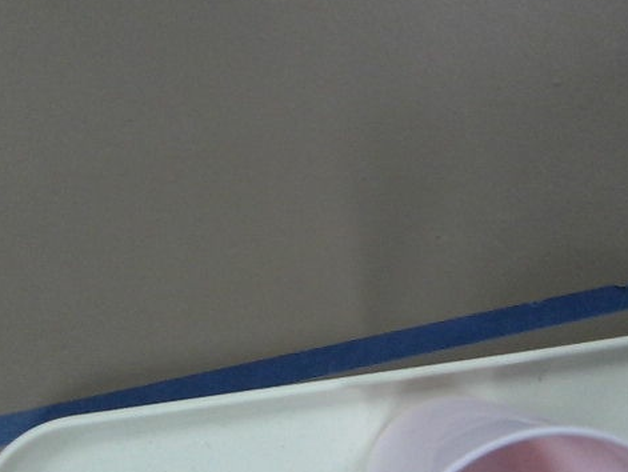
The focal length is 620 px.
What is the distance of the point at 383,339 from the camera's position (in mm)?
213

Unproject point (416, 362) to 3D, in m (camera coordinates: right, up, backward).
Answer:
(0.035, -0.044, -0.213)

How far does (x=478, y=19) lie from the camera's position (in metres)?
0.222

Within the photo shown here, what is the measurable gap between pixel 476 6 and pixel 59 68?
146 mm

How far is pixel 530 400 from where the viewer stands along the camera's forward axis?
21.2 centimetres

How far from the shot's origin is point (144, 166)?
211 millimetres

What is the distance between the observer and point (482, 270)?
0.710 feet

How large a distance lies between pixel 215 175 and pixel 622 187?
0.473 feet

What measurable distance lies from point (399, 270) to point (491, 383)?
0.164ft

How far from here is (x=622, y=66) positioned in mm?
224

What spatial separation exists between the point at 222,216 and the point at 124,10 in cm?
7.8

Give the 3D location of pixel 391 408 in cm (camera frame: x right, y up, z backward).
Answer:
(2.6, -5.9, -20.9)

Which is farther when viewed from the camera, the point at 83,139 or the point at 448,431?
the point at 83,139

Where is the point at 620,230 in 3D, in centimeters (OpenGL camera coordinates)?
(10.9, 0.2, -22.1)

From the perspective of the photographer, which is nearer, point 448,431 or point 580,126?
point 448,431

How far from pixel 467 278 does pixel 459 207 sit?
0.025m

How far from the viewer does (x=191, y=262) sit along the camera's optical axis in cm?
21.0

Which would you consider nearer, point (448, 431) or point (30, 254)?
point (448, 431)

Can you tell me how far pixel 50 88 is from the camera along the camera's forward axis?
210 mm

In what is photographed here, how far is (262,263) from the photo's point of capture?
21.2 cm

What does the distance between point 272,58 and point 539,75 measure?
95 mm
